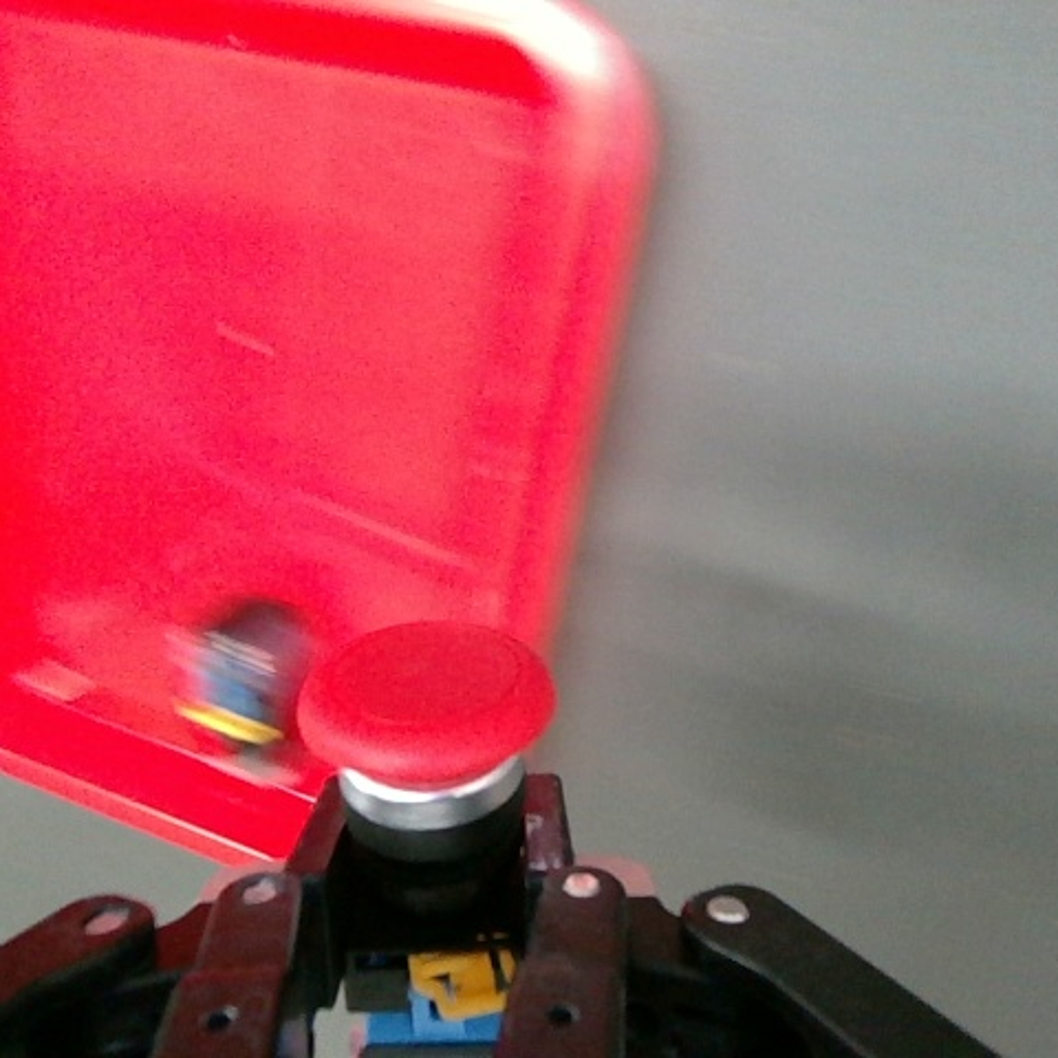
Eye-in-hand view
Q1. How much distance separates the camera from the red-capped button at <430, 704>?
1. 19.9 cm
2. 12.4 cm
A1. 2

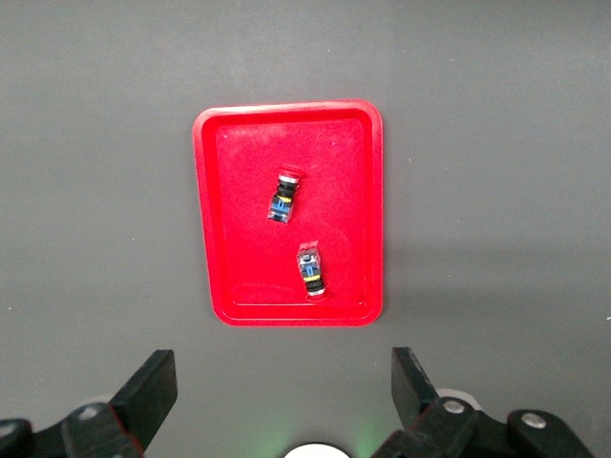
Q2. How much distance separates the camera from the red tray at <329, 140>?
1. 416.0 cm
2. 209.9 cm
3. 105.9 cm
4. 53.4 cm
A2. 4

